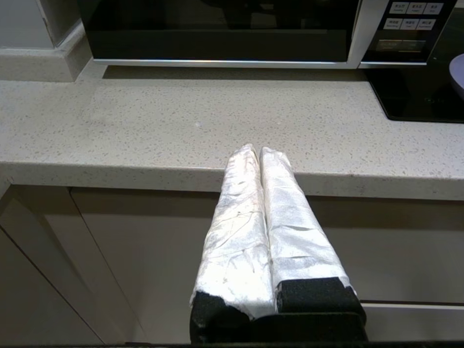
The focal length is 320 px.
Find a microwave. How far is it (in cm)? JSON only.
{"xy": [319, 31], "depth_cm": 42.6}
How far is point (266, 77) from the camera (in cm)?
48.0
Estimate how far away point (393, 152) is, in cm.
37.1
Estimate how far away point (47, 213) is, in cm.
45.6
